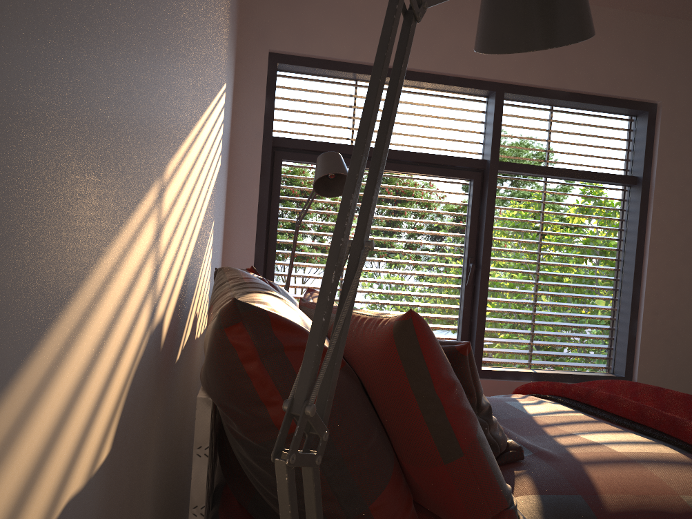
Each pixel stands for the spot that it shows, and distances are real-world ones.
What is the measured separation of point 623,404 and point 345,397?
1493mm

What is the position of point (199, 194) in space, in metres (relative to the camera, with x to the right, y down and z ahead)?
(-0.44, -0.19, 1.84)

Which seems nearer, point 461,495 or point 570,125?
point 461,495

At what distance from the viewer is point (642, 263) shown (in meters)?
4.20

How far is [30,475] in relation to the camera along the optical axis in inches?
19.1

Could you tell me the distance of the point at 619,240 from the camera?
14.1 ft

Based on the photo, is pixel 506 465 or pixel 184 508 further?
pixel 184 508

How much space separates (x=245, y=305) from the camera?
1.05 meters

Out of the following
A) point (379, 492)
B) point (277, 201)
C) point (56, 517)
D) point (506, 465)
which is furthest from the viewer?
point (277, 201)

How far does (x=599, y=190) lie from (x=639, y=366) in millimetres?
1238

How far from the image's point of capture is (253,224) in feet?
12.3

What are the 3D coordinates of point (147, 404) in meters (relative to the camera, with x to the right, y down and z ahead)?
(-0.36, 0.26, 1.09)

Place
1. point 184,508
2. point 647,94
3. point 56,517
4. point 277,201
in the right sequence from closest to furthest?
point 56,517
point 184,508
point 277,201
point 647,94

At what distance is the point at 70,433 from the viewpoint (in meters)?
0.60

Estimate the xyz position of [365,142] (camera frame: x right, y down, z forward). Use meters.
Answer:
(0.02, -0.09, 0.50)

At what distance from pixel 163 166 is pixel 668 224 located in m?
3.98

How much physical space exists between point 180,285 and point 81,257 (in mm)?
906

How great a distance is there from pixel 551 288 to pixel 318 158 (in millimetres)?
2123

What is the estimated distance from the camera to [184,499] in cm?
204

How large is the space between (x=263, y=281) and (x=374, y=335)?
0.58 metres

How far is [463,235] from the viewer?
4.13 meters

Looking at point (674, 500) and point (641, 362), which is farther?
point (641, 362)

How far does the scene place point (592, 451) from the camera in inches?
72.1
